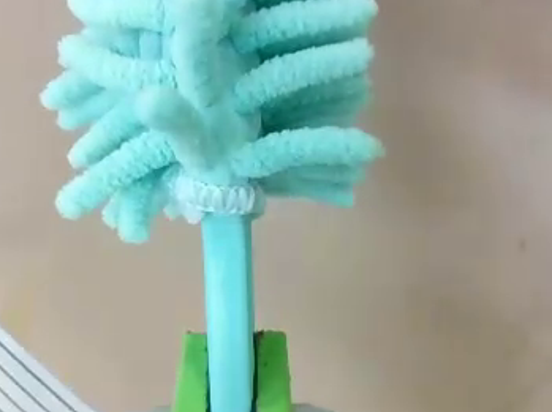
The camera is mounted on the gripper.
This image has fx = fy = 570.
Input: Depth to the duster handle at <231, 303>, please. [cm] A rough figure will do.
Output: 11 centimeters
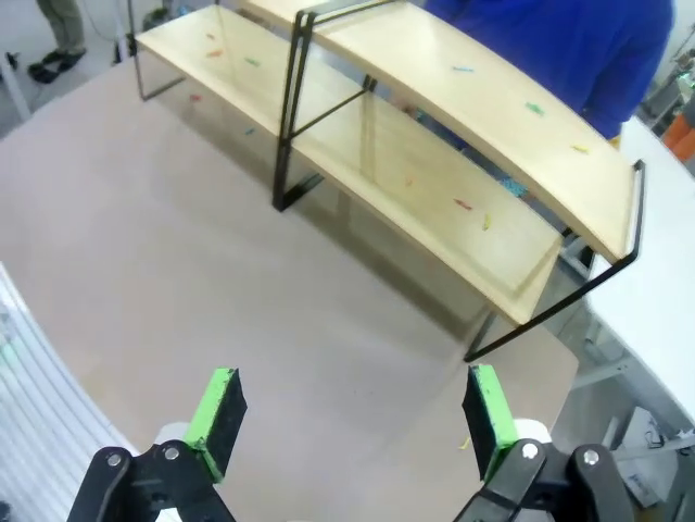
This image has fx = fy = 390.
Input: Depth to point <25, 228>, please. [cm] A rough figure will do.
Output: 53 centimeters
